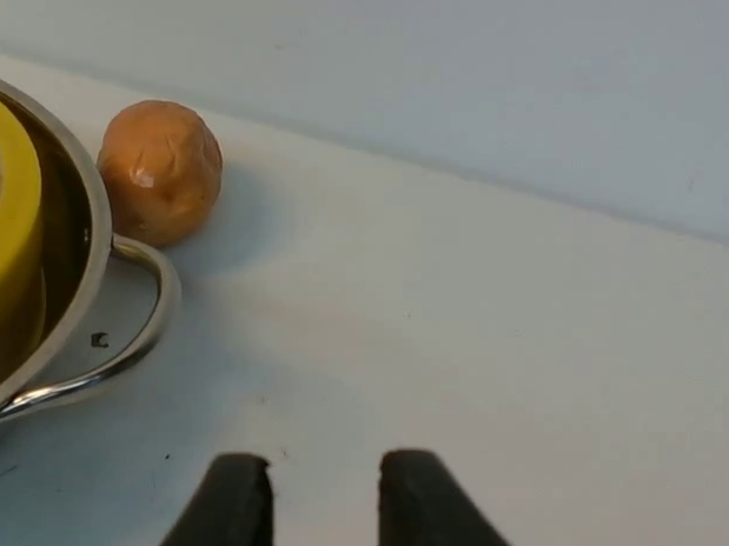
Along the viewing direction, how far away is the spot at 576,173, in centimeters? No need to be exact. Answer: 62 cm
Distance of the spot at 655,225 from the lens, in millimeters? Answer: 625 mm
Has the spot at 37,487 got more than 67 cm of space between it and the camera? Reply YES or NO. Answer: NO
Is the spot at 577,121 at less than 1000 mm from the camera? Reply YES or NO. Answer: YES
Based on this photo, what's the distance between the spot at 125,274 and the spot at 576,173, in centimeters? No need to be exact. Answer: 26 cm
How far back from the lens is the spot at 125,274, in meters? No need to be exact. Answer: 0.51 m
